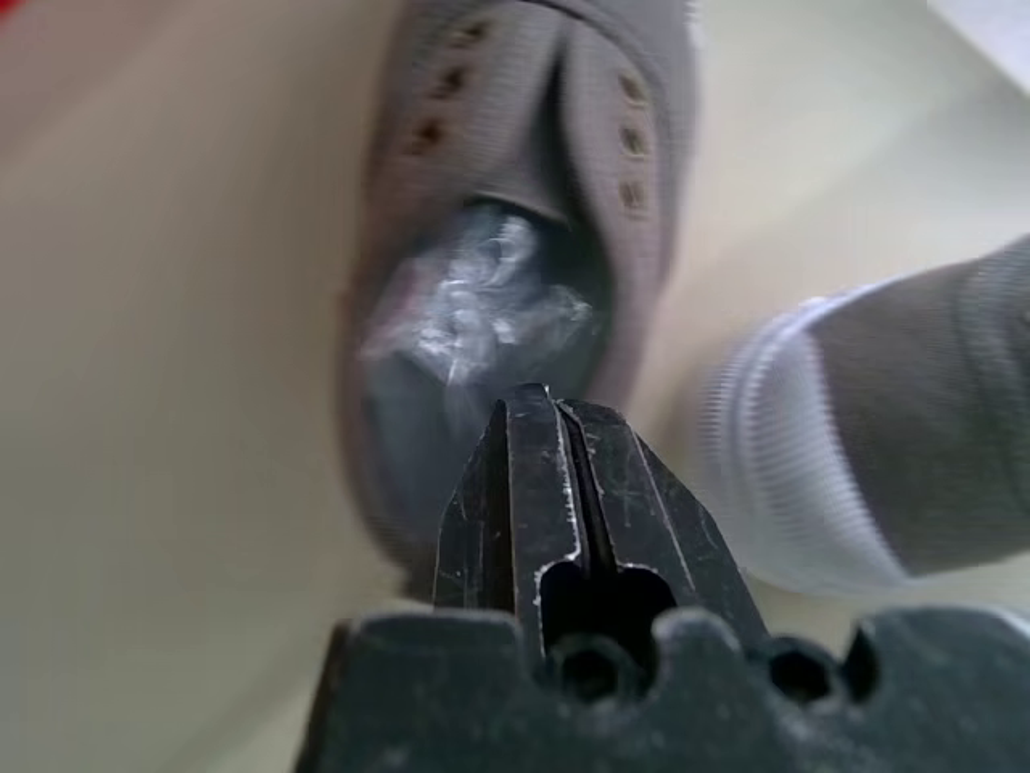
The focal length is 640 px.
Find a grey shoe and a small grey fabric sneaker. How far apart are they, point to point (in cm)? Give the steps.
Grey shoe: pixel (567, 152), depth ~ 11.1 cm
Small grey fabric sneaker: pixel (866, 425), depth ~ 11.9 cm
Offset across the image ~ 7.5 cm
Depth offset = 11.9 - 11.1 = 0.8 cm
Distance = sqrt(offset across the image**2 + depth offset**2) = sqrt(7.5**2 + 0.8**2) = 7.5 cm
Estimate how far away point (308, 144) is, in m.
0.150
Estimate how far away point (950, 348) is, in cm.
11.2
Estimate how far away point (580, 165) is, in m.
0.111
